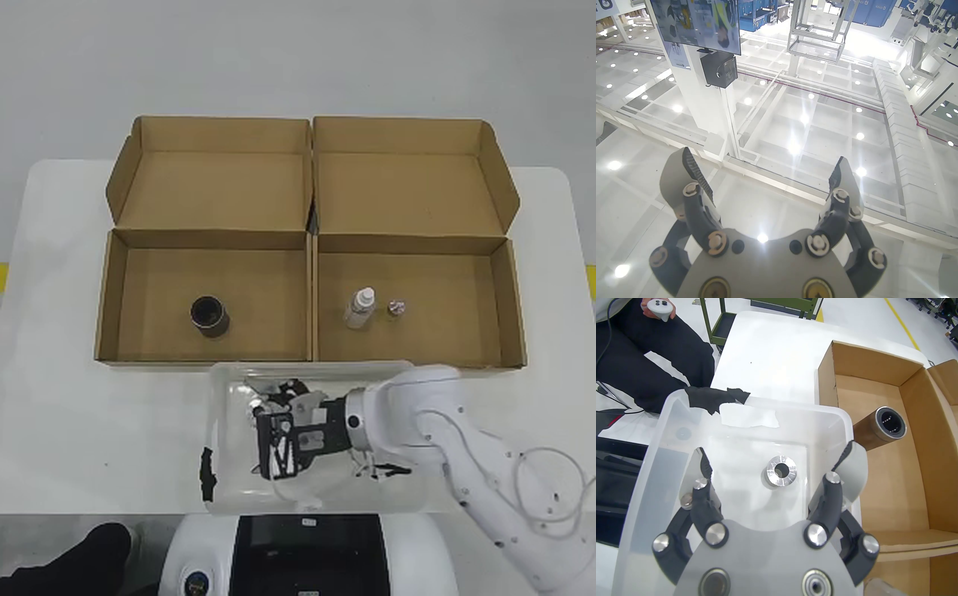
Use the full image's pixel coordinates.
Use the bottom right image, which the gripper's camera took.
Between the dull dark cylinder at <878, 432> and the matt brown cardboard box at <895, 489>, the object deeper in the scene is the matt brown cardboard box.
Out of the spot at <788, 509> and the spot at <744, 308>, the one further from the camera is the spot at <744, 308>.
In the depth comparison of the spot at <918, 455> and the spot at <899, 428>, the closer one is the spot at <899, 428>.
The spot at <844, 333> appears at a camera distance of 35.6 centimeters.
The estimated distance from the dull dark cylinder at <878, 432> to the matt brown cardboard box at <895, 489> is 12.4 centimeters.
